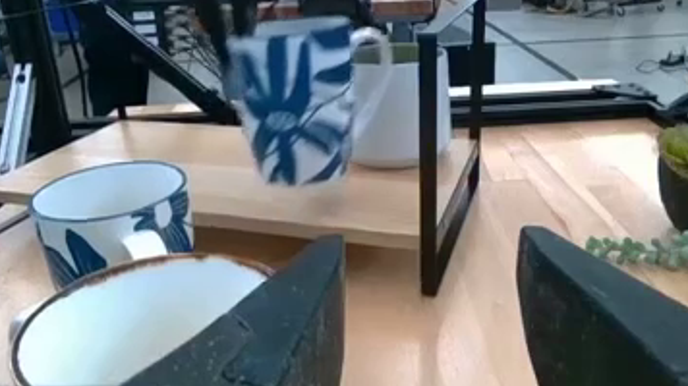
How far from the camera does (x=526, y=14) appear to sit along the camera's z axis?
197.49 inches

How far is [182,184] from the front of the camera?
1.150 ft

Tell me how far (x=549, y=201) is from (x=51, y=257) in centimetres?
39.4

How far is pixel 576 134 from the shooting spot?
692 mm

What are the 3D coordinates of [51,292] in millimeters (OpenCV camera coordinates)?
(-213, 72, 465)

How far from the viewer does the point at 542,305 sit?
0.298 ft

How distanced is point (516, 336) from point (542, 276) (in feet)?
1.009

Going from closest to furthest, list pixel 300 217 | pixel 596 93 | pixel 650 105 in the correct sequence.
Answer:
pixel 300 217 → pixel 650 105 → pixel 596 93

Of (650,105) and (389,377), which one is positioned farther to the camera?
(650,105)

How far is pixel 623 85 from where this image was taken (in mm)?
813

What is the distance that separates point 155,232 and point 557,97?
0.634m

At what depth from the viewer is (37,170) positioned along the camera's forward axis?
23.10 inches

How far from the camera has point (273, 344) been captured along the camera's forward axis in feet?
0.228

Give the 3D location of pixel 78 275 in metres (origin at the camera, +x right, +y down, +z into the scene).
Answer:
(-0.136, 0.042, 0.327)

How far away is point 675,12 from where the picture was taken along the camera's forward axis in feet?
15.559

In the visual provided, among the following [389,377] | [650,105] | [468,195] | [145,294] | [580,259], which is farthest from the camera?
[650,105]

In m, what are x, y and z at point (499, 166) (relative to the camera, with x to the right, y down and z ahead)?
(0.155, -0.026, 0.617)

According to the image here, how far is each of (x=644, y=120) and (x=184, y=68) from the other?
54.7 centimetres

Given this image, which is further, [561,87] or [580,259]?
[561,87]

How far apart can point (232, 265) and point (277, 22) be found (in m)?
0.179

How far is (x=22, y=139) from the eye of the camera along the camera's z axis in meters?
0.702

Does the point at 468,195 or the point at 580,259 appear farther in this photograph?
the point at 468,195

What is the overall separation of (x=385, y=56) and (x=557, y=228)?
203 millimetres
